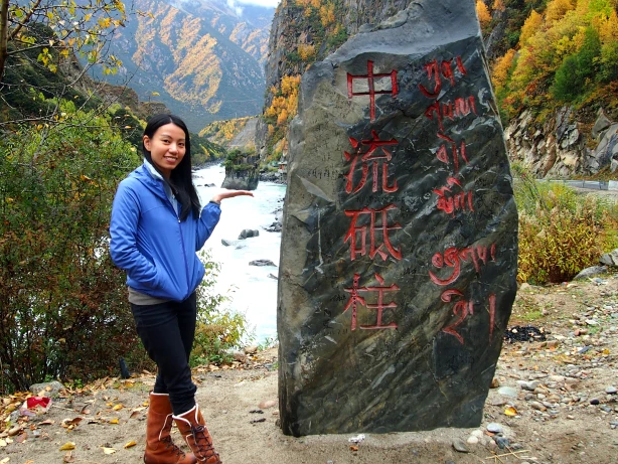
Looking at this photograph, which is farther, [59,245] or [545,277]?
[545,277]

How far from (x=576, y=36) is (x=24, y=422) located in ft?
90.6

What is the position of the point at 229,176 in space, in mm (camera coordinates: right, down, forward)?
(-6905, -4833, 42607)

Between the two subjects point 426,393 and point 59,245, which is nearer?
point 426,393

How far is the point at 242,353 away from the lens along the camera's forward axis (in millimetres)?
5982

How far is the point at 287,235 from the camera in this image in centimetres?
299

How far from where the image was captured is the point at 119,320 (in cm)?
497

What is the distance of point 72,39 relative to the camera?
14.6ft

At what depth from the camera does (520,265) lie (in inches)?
285

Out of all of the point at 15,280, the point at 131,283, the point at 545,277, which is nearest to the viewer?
the point at 131,283

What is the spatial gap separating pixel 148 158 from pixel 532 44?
1180 inches

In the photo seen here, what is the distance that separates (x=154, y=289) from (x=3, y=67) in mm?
3367

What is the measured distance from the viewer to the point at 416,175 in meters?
3.05

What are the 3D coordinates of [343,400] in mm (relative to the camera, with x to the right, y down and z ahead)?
(216, 1060, 3171)

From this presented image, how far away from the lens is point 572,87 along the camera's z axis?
24.0m

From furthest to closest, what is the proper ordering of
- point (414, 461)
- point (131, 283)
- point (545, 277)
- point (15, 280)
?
1. point (545, 277)
2. point (15, 280)
3. point (414, 461)
4. point (131, 283)

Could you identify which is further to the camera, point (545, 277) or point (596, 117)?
point (596, 117)

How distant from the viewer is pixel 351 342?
3106 mm

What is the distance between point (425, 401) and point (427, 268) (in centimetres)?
87

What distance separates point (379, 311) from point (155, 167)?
5.25 ft

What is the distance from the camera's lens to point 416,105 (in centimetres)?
300

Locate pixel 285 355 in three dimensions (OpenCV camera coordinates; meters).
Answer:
(-0.15, 0.76, 3.06)

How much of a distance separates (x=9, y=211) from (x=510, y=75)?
32.9 metres
